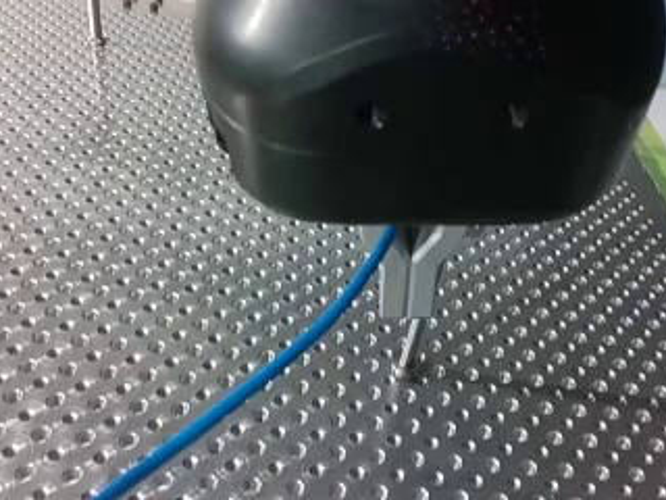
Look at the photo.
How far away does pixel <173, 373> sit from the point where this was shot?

~13.3 inches

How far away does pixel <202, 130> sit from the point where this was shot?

~21.7 inches

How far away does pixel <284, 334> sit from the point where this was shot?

~14.6 inches

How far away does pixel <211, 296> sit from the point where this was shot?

~15.3 inches

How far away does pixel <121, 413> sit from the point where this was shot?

~12.4 inches

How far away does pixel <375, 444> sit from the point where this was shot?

~12.6 inches

